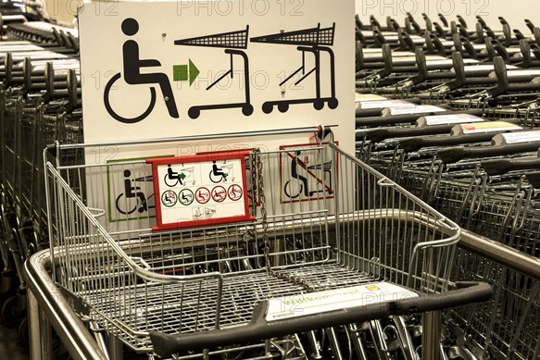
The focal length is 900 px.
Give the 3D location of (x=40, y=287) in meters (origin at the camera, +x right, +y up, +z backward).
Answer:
(-0.44, -0.20, -1.71)

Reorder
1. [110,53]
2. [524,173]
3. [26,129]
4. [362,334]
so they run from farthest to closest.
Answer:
[26,129] > [362,334] > [524,173] > [110,53]

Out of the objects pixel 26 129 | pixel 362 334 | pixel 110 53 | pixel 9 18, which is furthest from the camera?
pixel 9 18

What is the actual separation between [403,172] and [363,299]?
139cm

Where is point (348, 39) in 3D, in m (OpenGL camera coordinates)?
(0.19, 0.34, -2.20)

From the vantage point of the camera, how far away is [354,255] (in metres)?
2.10

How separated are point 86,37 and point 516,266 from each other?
1026 mm

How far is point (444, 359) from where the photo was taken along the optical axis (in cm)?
238

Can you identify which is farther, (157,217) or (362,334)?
(362,334)

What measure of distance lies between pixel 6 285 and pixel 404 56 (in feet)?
8.97

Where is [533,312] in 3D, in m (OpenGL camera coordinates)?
(0.73, -0.37, -2.52)

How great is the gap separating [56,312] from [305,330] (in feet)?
1.49

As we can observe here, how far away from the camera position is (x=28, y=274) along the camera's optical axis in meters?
1.80

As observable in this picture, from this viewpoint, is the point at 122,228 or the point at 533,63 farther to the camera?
the point at 533,63

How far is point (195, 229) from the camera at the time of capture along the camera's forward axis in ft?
6.67

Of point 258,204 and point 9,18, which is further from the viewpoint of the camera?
point 9,18

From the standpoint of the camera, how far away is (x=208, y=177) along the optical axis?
203cm

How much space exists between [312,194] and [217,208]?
275mm

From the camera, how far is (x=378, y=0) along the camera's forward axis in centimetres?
1096

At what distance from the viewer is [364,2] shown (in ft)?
36.3

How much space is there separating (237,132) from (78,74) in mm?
2592

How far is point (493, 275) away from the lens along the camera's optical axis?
8.62 ft

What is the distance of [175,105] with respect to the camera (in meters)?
2.06
